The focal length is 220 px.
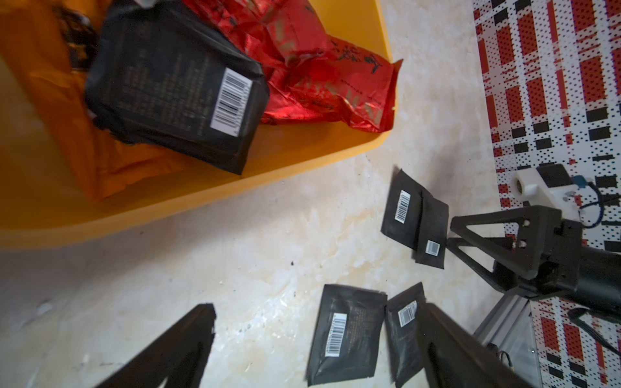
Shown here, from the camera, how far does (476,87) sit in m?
0.412

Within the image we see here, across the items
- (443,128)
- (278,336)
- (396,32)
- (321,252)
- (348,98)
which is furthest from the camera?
(443,128)

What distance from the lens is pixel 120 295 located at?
0.422ft

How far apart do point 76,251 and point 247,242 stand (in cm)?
9.5

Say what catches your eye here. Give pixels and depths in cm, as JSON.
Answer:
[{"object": "orange packet", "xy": [107, 168], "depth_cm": 11.5}]

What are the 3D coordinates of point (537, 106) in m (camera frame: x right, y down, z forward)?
(0.440, -0.157, 0.426)

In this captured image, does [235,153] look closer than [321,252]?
Yes

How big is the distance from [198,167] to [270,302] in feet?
0.369

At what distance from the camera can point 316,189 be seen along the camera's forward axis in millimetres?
207

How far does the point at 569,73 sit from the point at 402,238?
1.452 feet

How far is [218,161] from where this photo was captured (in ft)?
0.445

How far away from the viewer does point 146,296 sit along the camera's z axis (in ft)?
0.442

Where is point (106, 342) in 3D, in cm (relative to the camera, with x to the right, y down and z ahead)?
(-11.8, 8.1, 12.4)

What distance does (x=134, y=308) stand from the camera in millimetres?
132

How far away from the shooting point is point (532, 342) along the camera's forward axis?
484 mm

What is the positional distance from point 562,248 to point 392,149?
0.591 feet

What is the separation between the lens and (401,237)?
0.881 ft

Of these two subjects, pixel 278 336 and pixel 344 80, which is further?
pixel 278 336
